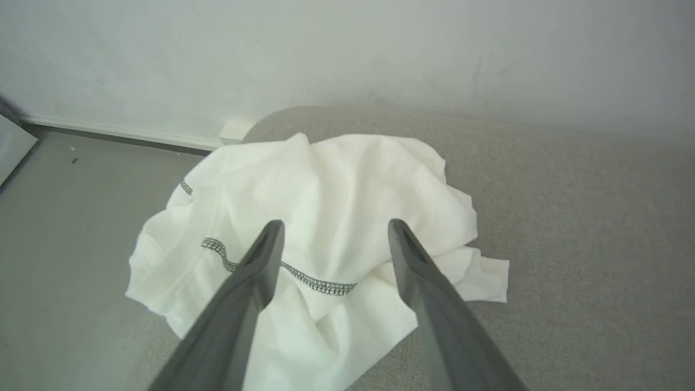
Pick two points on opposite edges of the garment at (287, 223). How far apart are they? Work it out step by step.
Actual span ~ 20.2 cm
Opposite edges: (244, 144), (367, 370)
Span in the image = sqrt((367 - 244)**2 + (370 - 144)**2) = 257 px
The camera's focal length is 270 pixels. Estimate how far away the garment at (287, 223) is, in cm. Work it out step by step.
Depth = focal length * actual span / span in the image = 270 * 20.2 / 257 = 21.2 cm
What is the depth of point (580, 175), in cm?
28.2
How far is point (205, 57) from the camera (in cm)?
51.0
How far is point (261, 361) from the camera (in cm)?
16.7
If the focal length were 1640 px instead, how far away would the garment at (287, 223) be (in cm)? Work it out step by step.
Depth = focal length * actual span / span in the image = 1640 * 20.2 / 257 = 128.9 cm
